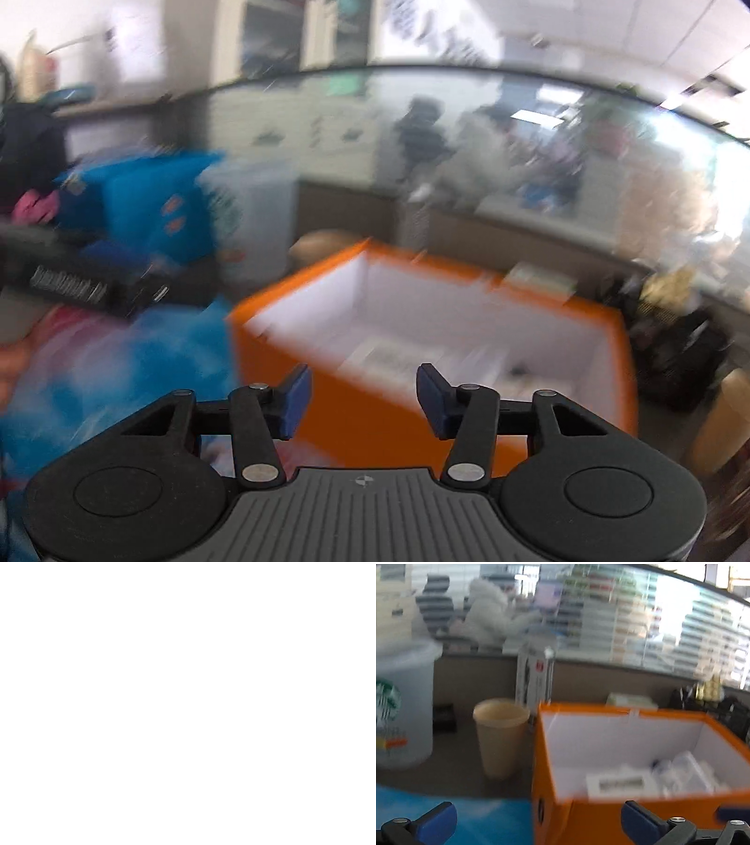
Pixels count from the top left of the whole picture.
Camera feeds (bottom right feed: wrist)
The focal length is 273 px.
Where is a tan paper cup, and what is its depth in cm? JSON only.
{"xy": [501, 738], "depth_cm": 34.6}
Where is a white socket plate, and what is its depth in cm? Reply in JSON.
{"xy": [619, 784], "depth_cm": 32.1}
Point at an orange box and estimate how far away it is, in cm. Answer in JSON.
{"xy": [612, 829], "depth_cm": 21.9}
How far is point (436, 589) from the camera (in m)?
0.44
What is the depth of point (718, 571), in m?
3.84
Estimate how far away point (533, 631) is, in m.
0.49
